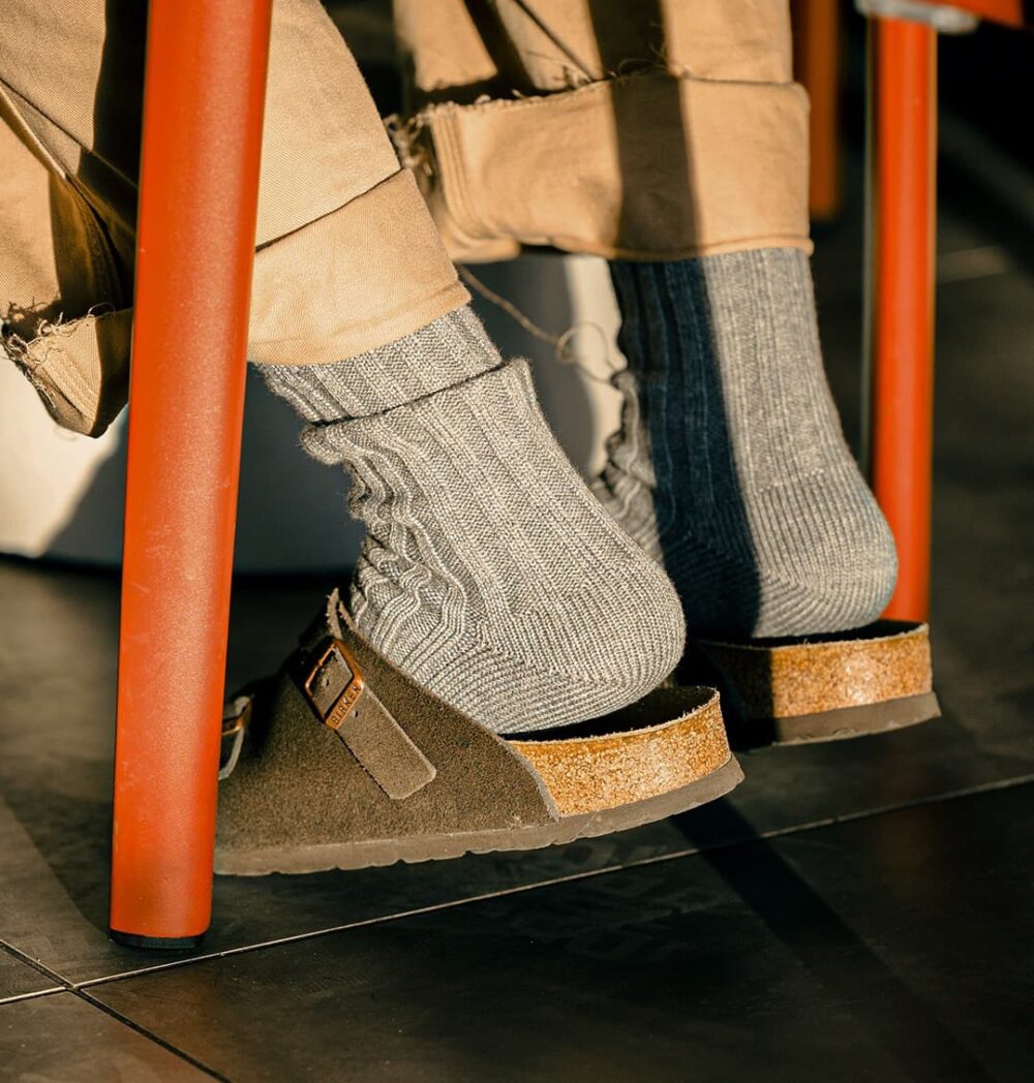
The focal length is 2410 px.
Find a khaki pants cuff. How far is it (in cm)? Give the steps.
Position in the image: (622, 171)
Opposite edges: (430, 177), (804, 163)
Apparent size = sqrt((804 - 430)^2 + (177 - 163)^2) = 374 px
True size: about 16.3 cm
Distance = focal length * true size / apparent size = 2410 * 16.3 / 374 = 105.0 cm
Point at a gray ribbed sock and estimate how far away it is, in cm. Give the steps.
Position in the image: (481, 535)
Opposite edges: (358, 360), (608, 711)
Apparent size = sqrt((608 - 358)^2 + (711 - 360)^2) = 431 px
True size: about 16.7 cm
Distance = focal length * true size / apparent size = 2410 * 16.7 / 431 = 93.4 cm
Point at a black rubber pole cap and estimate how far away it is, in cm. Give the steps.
Position in the image: (156, 941)
Opposite edges: (108, 933), (200, 944)
Apparent size = sqrt((200 - 108)^2 + (944 - 933)^2) = 93 px
True size: about 3.4 cm
Distance = focal length * true size / apparent size = 2410 * 3.4 / 93 = 88.1 cm
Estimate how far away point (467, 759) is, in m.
0.928
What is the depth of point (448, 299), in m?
0.902
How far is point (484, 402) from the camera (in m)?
0.916
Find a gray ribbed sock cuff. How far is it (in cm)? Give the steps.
Position in the image: (388, 371)
Opposite edges: (282, 398), (492, 343)
Apparent size = sqrt((492 - 282)^2 + (398 - 343)^2) = 217 px
True size: about 8.2 cm
Distance = focal length * true size / apparent size = 2410 * 8.2 / 217 = 91.1 cm
